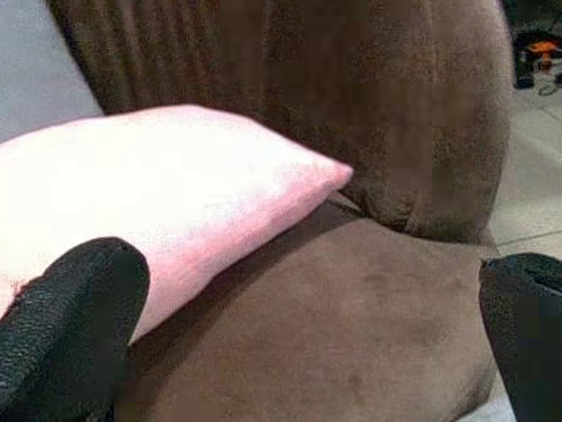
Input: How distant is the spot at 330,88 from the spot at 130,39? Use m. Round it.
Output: 0.29
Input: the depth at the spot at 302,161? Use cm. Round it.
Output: 56
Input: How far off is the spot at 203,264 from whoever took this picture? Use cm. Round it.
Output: 45
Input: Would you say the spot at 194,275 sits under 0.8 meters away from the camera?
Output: yes
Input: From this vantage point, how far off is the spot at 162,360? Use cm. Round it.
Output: 45
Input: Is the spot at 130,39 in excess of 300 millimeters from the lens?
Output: yes
